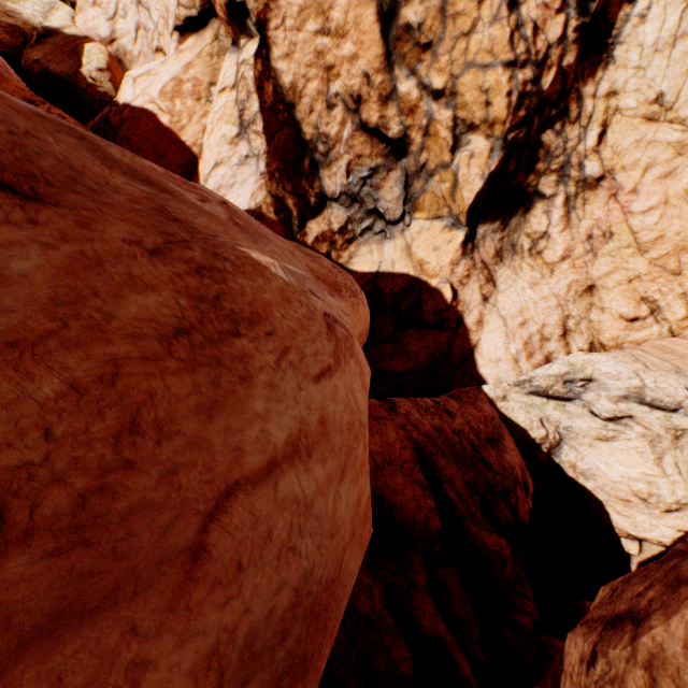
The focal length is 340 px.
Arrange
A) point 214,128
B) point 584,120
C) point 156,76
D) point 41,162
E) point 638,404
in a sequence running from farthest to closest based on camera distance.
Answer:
point 156,76 → point 214,128 → point 584,120 → point 638,404 → point 41,162

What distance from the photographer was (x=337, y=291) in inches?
310

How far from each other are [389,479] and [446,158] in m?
12.9

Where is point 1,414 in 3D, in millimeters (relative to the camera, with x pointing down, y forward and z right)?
(283, 1383, -1376)

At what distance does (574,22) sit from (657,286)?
405 inches

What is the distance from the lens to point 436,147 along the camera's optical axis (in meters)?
14.3

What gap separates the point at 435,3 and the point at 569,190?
28.0 ft

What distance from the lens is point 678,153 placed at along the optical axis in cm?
1342

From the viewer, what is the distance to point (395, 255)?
56.0 ft

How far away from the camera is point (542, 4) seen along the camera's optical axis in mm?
11562

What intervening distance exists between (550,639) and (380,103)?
2022 cm

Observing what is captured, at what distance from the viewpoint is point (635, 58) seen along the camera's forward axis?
505 inches

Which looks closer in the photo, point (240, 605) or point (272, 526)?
point (240, 605)

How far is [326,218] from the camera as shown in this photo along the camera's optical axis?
1755 centimetres

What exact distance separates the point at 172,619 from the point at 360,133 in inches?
705

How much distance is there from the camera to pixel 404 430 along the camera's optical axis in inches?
408

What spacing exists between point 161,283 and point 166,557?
1593mm

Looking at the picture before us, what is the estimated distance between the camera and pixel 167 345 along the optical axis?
2.04 m

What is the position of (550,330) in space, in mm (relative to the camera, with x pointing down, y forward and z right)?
(-571, 14625, 8798)

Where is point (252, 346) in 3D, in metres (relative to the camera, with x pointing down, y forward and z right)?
(0.02, 2.50, -0.67)

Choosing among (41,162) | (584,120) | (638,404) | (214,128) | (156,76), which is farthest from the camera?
(156,76)

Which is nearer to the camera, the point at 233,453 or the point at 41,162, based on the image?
the point at 233,453

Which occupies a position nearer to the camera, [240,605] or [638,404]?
[240,605]
